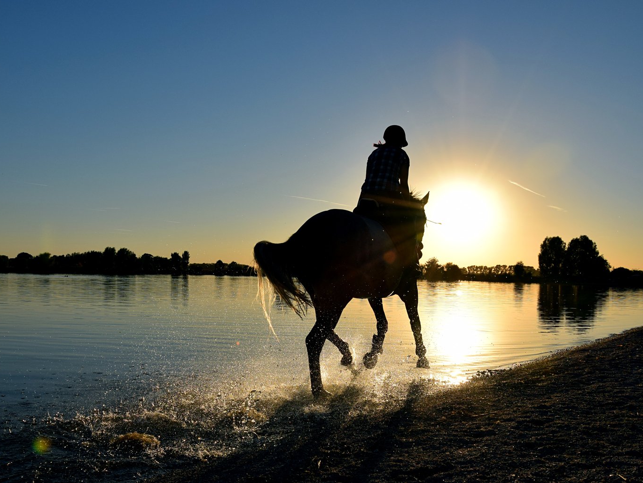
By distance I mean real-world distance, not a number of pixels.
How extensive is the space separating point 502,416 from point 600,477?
1637 mm

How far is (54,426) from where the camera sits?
5.01 metres

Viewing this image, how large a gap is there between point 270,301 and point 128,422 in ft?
7.39

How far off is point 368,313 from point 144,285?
3760 cm

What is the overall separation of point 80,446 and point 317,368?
9.96 ft

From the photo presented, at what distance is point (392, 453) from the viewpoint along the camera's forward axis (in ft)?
12.7

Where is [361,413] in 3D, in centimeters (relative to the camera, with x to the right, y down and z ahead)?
(42, 184, 536)

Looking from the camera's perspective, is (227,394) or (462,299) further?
(462,299)

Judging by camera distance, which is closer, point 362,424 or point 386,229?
point 362,424

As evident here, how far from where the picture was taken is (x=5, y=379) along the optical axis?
754 cm

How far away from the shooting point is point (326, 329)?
6.76m

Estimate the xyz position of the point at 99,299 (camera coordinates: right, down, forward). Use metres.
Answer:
(-12.48, 3.25, 27.58)

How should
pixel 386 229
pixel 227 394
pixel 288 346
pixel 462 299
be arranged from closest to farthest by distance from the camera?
pixel 227 394, pixel 386 229, pixel 288 346, pixel 462 299

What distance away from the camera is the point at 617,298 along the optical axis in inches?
1687

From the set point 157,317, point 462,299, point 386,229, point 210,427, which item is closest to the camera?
point 210,427

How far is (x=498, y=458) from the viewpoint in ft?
11.8

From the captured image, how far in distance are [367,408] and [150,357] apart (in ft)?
18.8

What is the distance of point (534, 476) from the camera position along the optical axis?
3244 millimetres

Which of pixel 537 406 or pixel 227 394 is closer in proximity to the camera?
pixel 537 406

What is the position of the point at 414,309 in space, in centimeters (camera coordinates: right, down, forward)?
(166, 121, 899)

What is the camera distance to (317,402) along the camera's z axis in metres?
6.07

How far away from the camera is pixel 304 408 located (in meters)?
5.74

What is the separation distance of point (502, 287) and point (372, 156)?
244 feet
